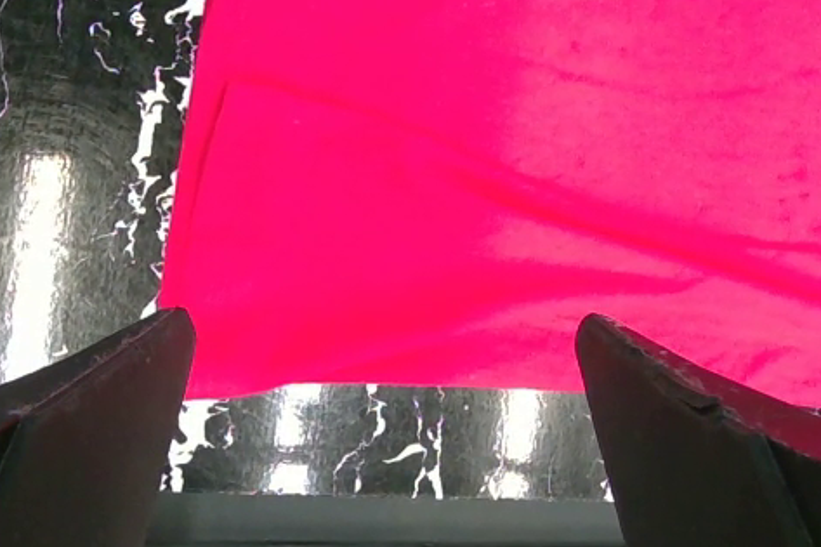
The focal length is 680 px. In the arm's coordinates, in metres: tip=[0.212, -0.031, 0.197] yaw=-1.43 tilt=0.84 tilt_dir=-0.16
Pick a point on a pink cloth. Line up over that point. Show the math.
Pink cloth: pixel (516, 96)
Going straight down, the gripper lands at: (267, 252)
Error right in the picture ≈ 0.131 m
Error up in the picture ≈ 0.081 m
Picture right, in the arm's axes = (cos(yaw), sin(yaw)) = (cos(-1.43), sin(-1.43)) = (0.140, -0.990)
Picture up, in the arm's axes = (-sin(yaw), cos(yaw)) = (0.990, 0.140)
Move = error right × picture right + error up × picture up = 0.131 × (0.140, -0.990) + 0.081 × (0.990, 0.140) = (0.099, -0.118) m
New position = tip + move = (0.212, -0.031) + (0.099, -0.118) = (0.311, -0.149) m
Distance to move = √(0.099² + (-0.118)²) = 0.154 m
Lined up before the move (within 0.02 m)? 0.154 ≥ 0.02, so no
